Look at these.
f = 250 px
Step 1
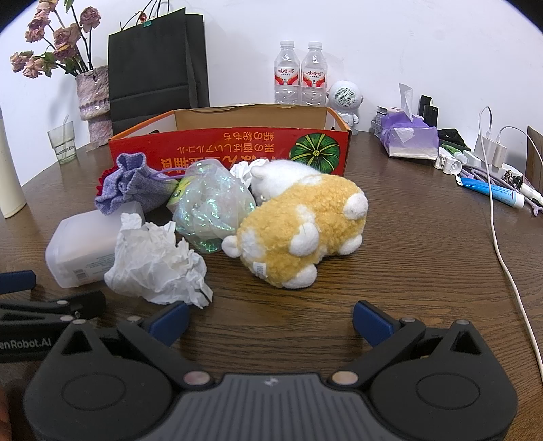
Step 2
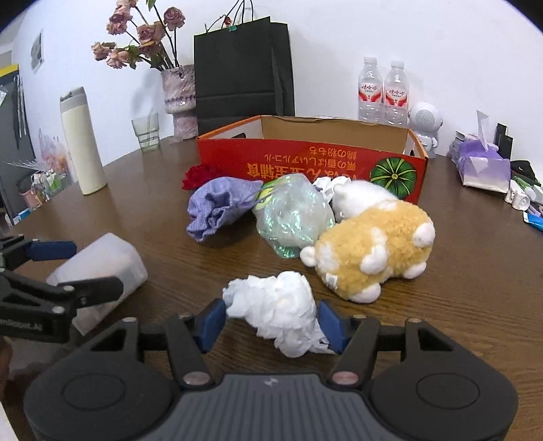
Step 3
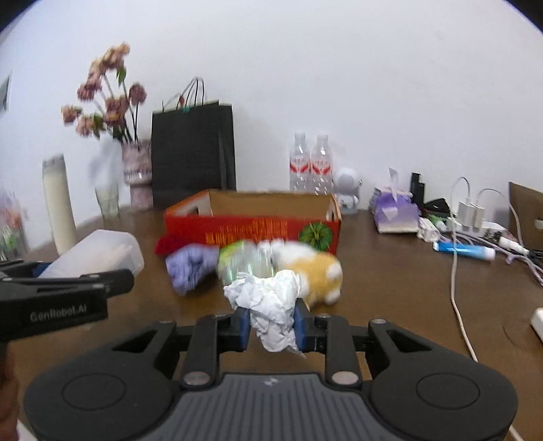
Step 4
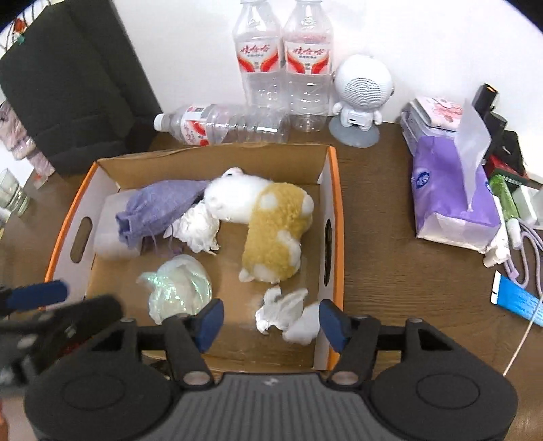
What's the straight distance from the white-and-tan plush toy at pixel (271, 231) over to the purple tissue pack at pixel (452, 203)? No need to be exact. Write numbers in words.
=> Nineteen centimetres.
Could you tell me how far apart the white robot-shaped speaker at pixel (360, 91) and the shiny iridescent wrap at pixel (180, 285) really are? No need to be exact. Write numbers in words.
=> Thirty-one centimetres.
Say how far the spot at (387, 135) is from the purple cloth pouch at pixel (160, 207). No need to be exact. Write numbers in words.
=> Thirty-five centimetres.
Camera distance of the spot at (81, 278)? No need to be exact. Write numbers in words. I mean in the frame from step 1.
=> Sixteen centimetres.
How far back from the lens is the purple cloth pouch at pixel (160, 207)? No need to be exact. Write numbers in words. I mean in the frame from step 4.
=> Twenty-five centimetres.
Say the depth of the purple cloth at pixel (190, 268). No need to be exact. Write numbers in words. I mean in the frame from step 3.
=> Thirty-one centimetres.
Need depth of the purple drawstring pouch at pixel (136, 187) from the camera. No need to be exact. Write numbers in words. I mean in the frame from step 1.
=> Seventeen centimetres.
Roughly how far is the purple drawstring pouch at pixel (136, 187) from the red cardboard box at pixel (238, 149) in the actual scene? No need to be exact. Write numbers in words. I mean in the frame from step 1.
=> Fourteen centimetres.
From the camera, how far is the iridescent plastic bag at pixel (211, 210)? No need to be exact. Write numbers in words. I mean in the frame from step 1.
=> Seventeen centimetres.
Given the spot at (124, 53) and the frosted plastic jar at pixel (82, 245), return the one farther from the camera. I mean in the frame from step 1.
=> The spot at (124, 53).
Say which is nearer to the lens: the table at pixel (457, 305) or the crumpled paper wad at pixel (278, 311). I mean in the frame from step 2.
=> The crumpled paper wad.
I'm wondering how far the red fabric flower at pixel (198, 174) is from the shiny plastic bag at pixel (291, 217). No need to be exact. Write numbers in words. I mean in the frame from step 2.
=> Twenty centimetres.
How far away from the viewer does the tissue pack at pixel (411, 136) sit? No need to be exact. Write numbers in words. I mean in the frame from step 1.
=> Thirty-seven centimetres.
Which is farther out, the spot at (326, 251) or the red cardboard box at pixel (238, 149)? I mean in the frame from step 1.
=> The red cardboard box at pixel (238, 149).
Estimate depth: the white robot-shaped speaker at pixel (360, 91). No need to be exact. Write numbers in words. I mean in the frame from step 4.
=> Twenty-six centimetres.
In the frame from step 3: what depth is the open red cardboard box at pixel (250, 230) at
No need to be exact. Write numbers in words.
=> Forty-three centimetres.
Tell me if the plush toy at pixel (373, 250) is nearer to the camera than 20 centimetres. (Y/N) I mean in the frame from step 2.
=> Y.
